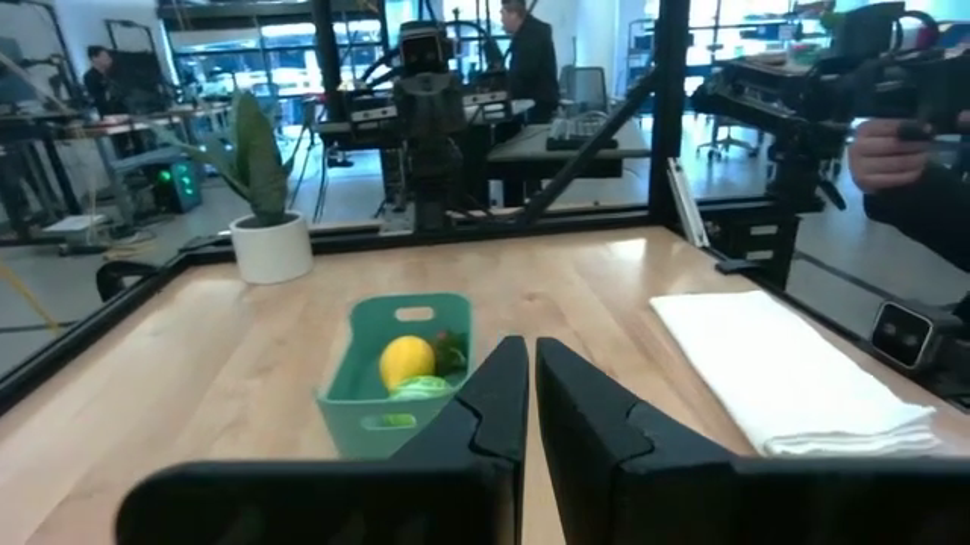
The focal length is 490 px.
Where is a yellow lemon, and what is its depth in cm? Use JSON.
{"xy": [409, 353], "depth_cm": 37.7}
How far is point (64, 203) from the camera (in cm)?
339.1
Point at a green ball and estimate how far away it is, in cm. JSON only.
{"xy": [429, 391], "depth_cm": 32.8}
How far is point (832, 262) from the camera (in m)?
2.584
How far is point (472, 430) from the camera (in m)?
0.065
